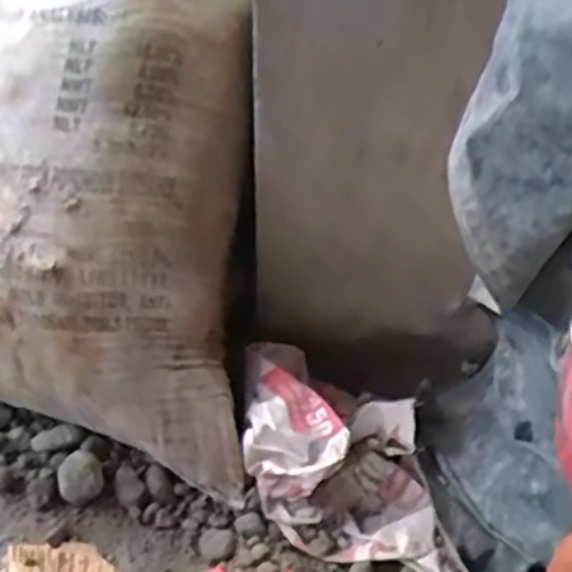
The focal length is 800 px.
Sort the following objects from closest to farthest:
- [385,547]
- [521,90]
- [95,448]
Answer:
1. [521,90]
2. [385,547]
3. [95,448]

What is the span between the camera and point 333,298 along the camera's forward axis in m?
1.269

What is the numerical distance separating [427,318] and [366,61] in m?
0.439

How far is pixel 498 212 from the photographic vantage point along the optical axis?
72.8 cm

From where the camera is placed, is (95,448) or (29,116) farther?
(95,448)

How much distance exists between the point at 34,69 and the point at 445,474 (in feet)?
2.557

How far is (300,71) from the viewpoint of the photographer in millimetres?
1042

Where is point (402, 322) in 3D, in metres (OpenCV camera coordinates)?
(0.188, 0.060, 1.300)

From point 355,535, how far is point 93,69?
2.313ft

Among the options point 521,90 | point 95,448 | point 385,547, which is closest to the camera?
point 521,90

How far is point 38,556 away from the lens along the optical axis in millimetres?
1072

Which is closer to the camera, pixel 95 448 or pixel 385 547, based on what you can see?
pixel 385 547

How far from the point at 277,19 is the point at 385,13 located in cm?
13.0

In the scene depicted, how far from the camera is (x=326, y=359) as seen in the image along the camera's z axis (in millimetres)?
1344

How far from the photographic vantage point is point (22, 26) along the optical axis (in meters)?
1.100

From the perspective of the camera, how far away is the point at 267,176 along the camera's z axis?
44.77 inches

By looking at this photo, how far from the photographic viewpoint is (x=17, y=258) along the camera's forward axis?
101.9 cm

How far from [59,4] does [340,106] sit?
0.394 meters

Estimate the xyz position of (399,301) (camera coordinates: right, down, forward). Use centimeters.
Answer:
(17.9, 2.6, 127.4)

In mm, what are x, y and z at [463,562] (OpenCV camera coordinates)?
(231, 360, 1024)

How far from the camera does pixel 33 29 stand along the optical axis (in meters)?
1.089

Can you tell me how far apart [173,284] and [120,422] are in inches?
7.75

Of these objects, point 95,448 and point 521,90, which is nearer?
point 521,90
